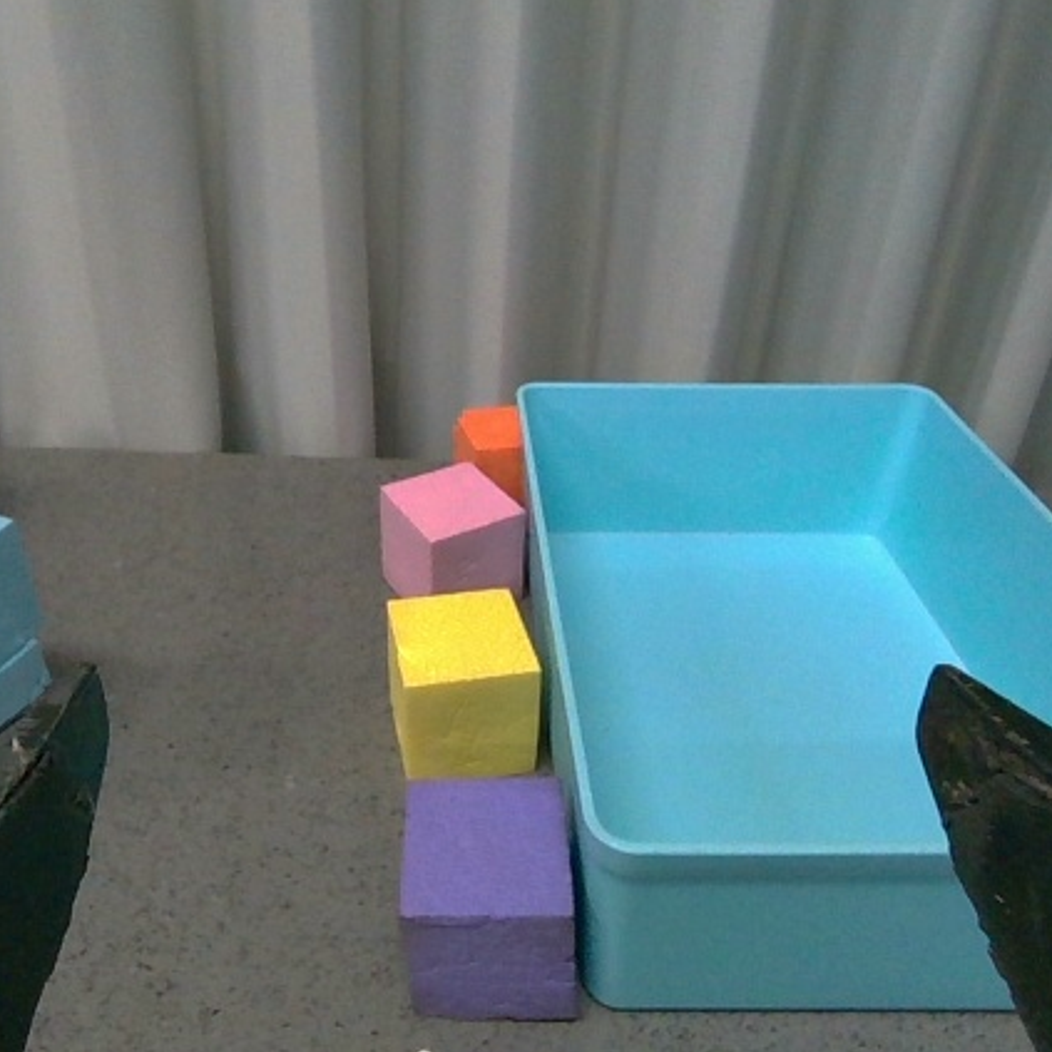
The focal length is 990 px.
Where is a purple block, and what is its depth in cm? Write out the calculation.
Position in the image: (486, 879)
Endpoints: (400, 903), (569, 896)
Size in pixels = √((569 - 400)² + (903 - 896)²) = 169 px
Real size ≈ 5.7 cm
Depth = focal length · real size / size in pixels = 990 · 5.7 / 169 = 33.4 cm
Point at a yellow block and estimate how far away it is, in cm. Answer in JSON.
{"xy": [463, 662], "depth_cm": 43.0}
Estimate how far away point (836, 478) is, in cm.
60.9
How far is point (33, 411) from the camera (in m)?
0.734
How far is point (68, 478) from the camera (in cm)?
69.0
